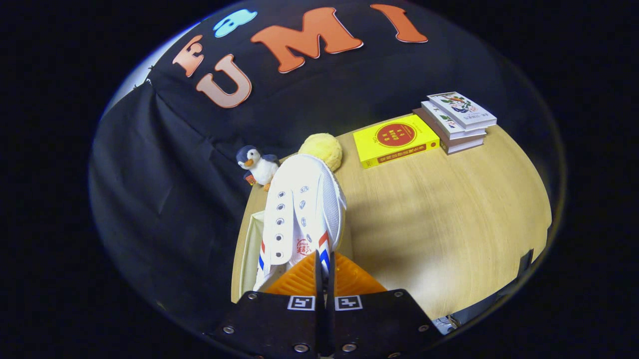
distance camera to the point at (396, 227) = 36.2 cm
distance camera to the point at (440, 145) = 42.9 cm
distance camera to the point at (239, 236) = 59.3 cm
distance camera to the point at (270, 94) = 62.8 cm
